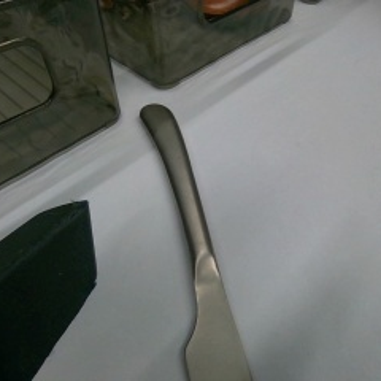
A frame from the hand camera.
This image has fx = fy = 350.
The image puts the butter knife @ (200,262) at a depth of 15 cm.
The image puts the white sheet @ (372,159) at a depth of 19 cm.
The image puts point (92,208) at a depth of 17 cm.
